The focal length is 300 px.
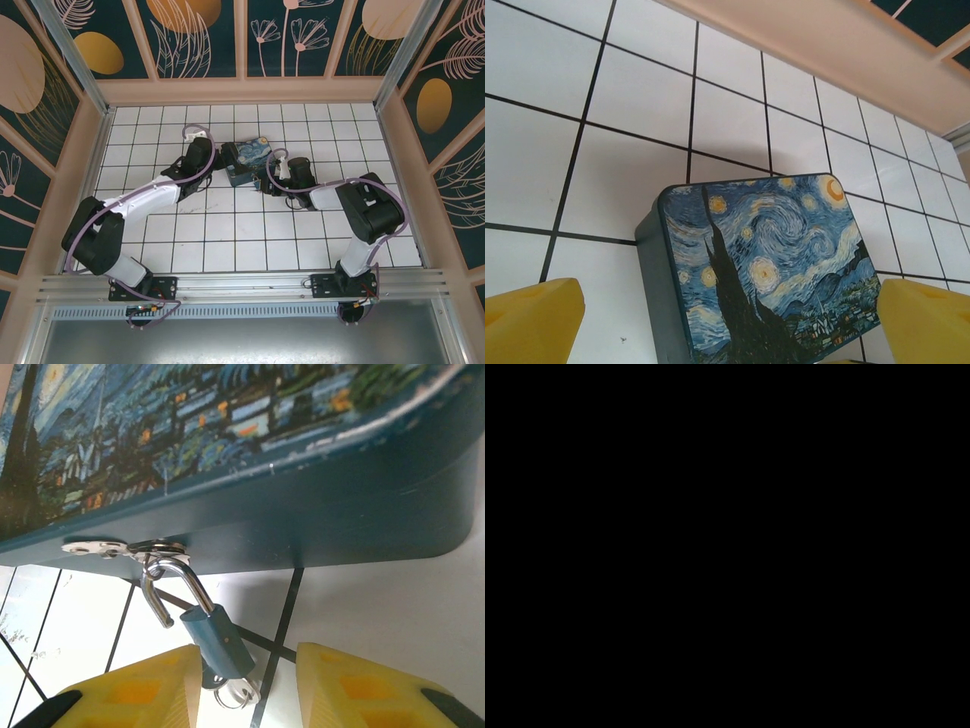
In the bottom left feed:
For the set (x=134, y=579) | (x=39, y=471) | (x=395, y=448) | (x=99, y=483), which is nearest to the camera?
(x=395, y=448)

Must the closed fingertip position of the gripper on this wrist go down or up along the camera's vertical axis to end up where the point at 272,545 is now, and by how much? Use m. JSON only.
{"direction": "up", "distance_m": 0.035}

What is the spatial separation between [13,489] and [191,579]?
68 mm

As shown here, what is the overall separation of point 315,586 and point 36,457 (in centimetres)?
10.2

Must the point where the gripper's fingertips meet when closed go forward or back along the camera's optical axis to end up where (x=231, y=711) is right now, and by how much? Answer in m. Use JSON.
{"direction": "forward", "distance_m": 0.024}

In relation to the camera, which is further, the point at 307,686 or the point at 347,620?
the point at 347,620

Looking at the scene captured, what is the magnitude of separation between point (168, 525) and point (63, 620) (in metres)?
0.20

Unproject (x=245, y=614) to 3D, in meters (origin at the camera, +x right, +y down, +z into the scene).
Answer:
(0.001, 0.027, 0.123)

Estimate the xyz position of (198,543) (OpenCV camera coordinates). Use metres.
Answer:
(-0.013, -0.002, 0.089)

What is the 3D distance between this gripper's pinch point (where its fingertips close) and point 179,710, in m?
0.03

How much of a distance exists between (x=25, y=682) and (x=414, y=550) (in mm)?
278

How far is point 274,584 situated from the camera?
0.12m

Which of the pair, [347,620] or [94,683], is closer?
[94,683]

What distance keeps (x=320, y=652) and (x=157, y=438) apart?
2.62 inches

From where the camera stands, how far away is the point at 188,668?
0.251 feet

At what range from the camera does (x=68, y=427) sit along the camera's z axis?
0.269ft

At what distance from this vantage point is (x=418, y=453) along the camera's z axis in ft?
0.11

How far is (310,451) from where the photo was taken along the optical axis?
0.04 m

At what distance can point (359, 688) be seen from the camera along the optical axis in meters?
0.07

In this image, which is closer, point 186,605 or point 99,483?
point 99,483

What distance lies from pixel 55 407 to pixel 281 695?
122 mm

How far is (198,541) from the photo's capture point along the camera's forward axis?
8.6 cm

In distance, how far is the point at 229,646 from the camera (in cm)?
10.0

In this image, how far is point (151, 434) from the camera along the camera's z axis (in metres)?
0.06

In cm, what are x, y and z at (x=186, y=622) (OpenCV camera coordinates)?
(-1.9, 2.5, 10.2)

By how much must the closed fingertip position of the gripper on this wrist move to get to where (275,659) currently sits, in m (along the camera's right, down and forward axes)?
(0.010, 0.007, 0.018)

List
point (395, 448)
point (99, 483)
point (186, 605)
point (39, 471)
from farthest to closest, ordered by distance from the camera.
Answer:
point (186, 605) → point (39, 471) → point (99, 483) → point (395, 448)
